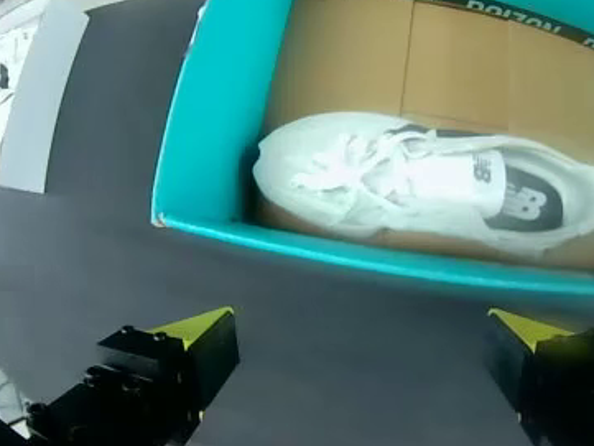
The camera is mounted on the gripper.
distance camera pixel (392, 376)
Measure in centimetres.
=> 31.6 cm
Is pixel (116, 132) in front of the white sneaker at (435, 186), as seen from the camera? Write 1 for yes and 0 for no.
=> 0
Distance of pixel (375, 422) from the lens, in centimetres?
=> 31.8 cm
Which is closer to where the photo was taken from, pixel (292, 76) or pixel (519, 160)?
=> pixel (519, 160)
